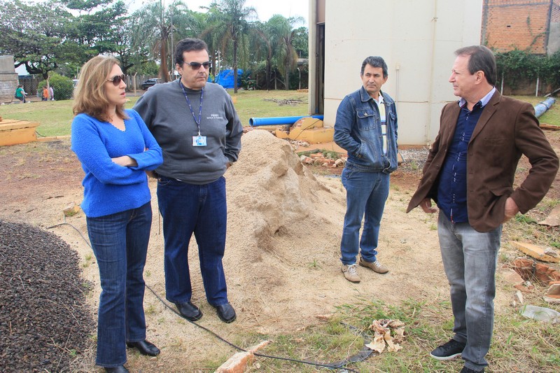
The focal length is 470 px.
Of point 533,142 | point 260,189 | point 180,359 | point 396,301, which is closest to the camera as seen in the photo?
point 533,142

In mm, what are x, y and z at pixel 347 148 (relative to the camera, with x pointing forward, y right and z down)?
(3947, 573, -320)

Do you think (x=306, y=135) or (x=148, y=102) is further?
(x=306, y=135)

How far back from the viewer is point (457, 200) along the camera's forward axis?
2.73m

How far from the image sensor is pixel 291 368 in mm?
2959

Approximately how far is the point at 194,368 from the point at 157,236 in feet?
7.13

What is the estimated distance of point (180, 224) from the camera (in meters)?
3.31

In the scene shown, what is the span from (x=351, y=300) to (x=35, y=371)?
2.35 meters

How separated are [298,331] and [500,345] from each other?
138 centimetres

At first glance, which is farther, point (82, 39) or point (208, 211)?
point (82, 39)

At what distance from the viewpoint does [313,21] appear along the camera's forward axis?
12.8 m

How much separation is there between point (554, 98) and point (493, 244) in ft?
88.1

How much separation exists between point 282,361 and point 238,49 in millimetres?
30553

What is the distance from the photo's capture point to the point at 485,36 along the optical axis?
1143 inches

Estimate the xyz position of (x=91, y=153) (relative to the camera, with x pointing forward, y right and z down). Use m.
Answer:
(2.52, -1.02, -0.18)

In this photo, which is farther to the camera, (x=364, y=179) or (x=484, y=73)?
(x=364, y=179)

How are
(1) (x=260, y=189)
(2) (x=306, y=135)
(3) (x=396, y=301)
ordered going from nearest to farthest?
(3) (x=396, y=301)
(1) (x=260, y=189)
(2) (x=306, y=135)

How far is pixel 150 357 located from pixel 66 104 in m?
24.1

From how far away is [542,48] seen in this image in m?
27.4

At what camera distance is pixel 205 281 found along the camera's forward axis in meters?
3.58

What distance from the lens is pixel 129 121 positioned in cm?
282

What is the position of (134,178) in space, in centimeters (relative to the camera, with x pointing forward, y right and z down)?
(273, -86, -5)

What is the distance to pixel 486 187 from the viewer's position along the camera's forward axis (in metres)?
2.57
